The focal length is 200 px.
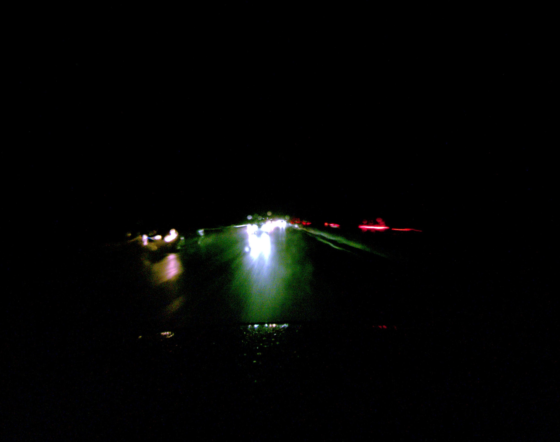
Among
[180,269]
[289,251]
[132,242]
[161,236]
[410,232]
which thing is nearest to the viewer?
[180,269]

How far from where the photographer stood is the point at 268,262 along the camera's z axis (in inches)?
318

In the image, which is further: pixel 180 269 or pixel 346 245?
pixel 346 245

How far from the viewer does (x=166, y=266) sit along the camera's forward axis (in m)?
8.01

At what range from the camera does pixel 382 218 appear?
232 ft

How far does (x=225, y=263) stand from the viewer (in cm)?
822

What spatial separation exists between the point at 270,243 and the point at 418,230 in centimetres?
1350

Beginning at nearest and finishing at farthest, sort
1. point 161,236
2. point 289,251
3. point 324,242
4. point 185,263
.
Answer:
point 185,263 → point 289,251 → point 161,236 → point 324,242

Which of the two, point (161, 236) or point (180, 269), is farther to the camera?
point (161, 236)

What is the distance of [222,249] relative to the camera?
492 inches

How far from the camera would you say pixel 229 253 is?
430 inches

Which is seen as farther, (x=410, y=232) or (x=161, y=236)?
(x=410, y=232)

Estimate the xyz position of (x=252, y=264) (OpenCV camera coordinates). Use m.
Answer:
(-1.16, 1.65, 7.88)

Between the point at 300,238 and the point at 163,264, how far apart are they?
12077mm

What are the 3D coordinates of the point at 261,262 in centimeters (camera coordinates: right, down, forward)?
(-80, 162, 810)

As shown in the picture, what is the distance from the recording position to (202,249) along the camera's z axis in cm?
1277

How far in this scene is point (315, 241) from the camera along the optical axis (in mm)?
15467

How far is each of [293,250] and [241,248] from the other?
3857 mm

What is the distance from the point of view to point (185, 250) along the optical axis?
510 inches

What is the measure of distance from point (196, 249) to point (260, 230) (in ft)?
52.9

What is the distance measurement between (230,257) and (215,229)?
37.5 metres

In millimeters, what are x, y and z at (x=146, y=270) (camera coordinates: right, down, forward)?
(-5036, 1780, 7341)

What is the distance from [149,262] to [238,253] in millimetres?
4105
